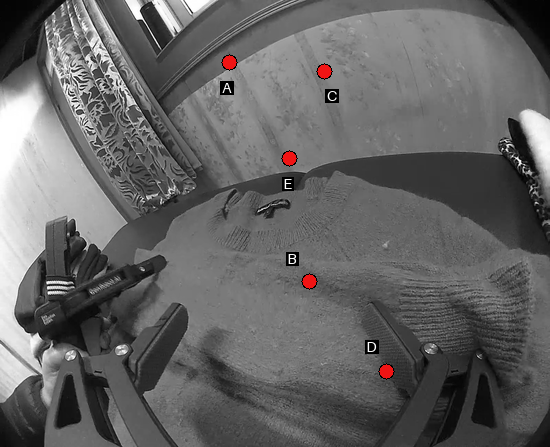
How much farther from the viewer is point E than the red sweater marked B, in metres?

approx. 0.385 meters

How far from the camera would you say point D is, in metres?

approx. 0.075 meters

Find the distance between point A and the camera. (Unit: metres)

approx. 0.357 meters

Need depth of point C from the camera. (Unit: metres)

approx. 0.317 meters

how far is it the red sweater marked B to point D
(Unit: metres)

approx. 0.071 meters

